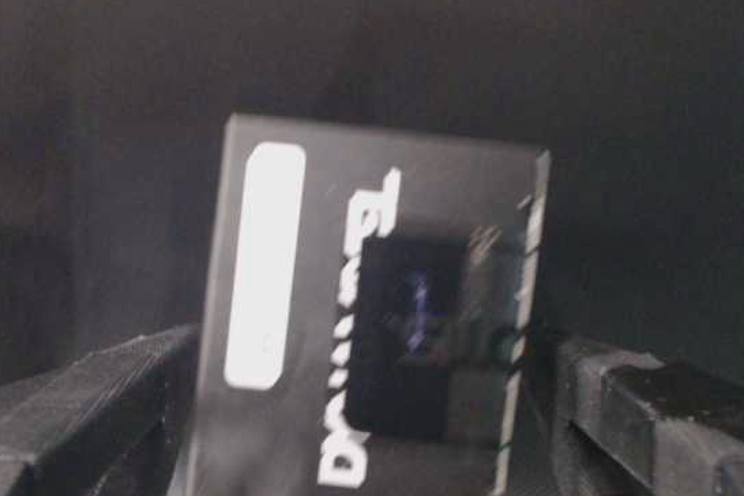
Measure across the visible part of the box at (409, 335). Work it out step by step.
Actual span ~ 4.8 cm
Endpoints: (206, 312), (522, 348)
Apparent span = sqrt((522 - 206)**2 + (348 - 312)**2) = 318 px
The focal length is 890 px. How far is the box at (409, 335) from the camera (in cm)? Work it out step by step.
Distance from the camera = focal length * actual span / apparent span = 890 * 4.8 / 318 = 13.4 cm
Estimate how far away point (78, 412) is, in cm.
10.7
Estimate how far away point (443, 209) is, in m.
0.133
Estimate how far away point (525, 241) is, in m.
0.132
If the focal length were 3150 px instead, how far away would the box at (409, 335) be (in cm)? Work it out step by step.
Distance from the camera = focal length * actual span / apparent span = 3150 * 4.8 / 318 = 47.5 cm
